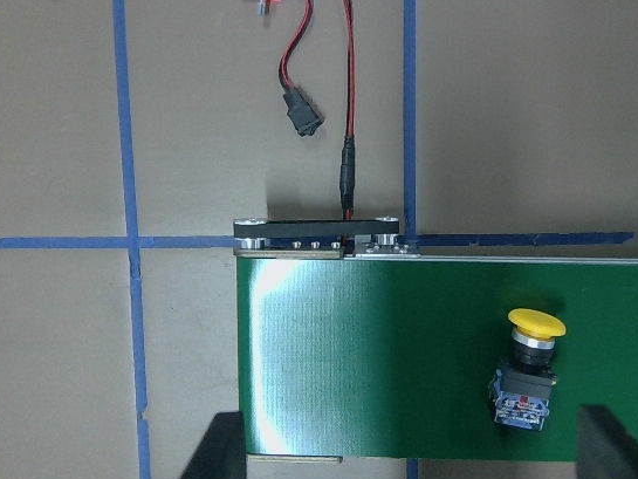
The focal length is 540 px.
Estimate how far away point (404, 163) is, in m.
0.451
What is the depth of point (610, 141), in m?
0.444
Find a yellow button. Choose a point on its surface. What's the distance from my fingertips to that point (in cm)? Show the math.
Where the fingertips would meet: pixel (405, 420), depth ≈ 16.0 cm
Yellow button: pixel (536, 323), depth ≈ 37.3 cm
Ahead = object depth - fingertip depth = 37.3 - 16.0 = 21.3 cm
Right of the fingertips ≈ 10.6 cm
Down from the fingertips ≈ 1.0 cm
Total distance = sqrt(ahead^2 + right^2 + down^2) = sqrt(21.3^2 + 10.6^2 + 1.0^2) = 23.8 cm
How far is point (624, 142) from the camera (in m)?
0.443
